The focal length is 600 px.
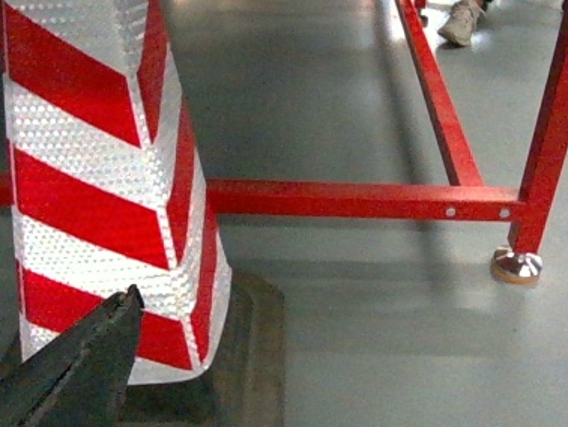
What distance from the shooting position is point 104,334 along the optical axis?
91 millimetres

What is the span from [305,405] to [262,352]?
0.086 meters

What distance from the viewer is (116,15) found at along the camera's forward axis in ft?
1.592

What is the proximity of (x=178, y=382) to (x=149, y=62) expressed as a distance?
0.348 meters

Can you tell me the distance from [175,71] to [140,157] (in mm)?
115

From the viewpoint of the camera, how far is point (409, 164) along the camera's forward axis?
47.46 inches

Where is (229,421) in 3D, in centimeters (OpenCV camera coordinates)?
(-6.2, 23.8, 71.0)

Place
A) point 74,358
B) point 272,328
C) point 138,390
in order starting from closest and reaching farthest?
point 74,358, point 138,390, point 272,328

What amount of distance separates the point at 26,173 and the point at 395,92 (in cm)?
112.2

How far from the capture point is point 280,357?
790mm

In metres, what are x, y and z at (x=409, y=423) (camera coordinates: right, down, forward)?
(0.153, 0.255, 0.743)

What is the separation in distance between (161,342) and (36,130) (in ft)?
0.823

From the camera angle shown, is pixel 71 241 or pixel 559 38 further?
pixel 559 38

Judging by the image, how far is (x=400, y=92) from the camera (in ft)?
4.943

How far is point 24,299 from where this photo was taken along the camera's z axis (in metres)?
0.617

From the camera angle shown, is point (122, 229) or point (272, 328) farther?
point (272, 328)

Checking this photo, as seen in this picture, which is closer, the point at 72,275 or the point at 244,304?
the point at 72,275

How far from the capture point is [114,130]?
1.727 feet

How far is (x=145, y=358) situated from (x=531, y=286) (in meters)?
0.598

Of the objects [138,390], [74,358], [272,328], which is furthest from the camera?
[272,328]

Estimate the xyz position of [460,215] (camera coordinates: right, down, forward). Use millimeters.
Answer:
(261, 3, 881)

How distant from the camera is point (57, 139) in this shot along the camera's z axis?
1.744 feet

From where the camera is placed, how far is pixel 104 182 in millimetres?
551
